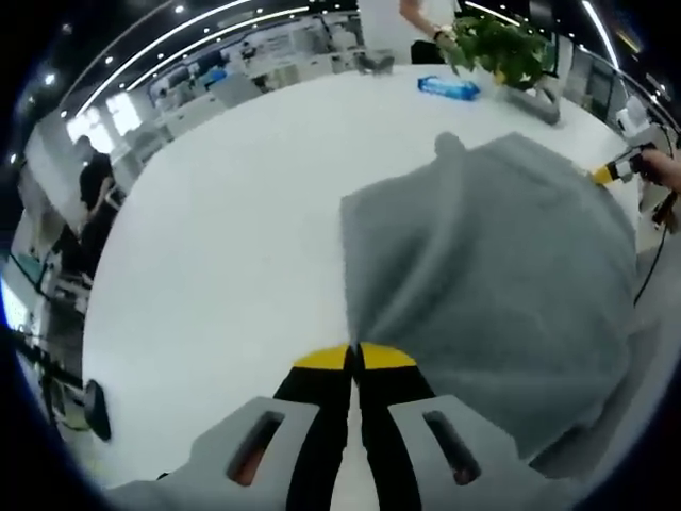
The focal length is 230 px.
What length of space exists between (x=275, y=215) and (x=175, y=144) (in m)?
0.83

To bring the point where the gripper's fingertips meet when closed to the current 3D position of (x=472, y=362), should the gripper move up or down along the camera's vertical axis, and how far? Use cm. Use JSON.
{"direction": "down", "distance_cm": 1.9}

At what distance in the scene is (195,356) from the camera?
0.511 ft

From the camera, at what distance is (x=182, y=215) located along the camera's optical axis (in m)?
0.29

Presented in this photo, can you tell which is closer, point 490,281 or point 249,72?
point 490,281

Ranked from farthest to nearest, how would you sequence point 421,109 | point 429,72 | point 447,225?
point 429,72
point 421,109
point 447,225

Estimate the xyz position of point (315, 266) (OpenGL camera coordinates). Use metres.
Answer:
(-0.030, -0.016, -0.199)

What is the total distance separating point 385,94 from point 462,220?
50.9 cm

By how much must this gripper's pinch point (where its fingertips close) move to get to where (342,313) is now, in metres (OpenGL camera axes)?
(-0.003, 0.000, -0.045)

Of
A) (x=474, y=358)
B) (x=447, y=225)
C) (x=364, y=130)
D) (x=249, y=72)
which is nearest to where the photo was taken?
(x=474, y=358)

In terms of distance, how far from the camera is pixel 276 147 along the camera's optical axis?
36.3 cm

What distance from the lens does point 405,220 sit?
0.575 feet

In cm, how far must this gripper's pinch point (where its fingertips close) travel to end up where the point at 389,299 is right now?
3.6

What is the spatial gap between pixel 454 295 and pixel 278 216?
0.651 ft

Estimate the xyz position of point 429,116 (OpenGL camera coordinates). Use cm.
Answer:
(16.0, 26.2, -37.6)

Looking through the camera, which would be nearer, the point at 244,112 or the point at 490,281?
the point at 490,281

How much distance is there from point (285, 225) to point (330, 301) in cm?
10.4

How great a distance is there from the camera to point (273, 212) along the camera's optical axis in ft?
0.83

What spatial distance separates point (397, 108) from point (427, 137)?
6.42 inches

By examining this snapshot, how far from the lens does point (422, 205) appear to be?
0.18 metres

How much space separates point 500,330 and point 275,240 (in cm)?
21.6

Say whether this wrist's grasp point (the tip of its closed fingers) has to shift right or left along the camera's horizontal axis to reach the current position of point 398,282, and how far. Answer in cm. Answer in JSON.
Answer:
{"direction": "right", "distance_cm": 3.5}

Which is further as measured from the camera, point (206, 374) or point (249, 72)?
point (249, 72)

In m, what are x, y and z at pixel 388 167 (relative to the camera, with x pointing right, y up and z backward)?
(0.051, 0.103, -0.275)

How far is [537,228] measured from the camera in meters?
0.15

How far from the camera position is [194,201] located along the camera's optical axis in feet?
1.01

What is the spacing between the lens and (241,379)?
0.14 meters
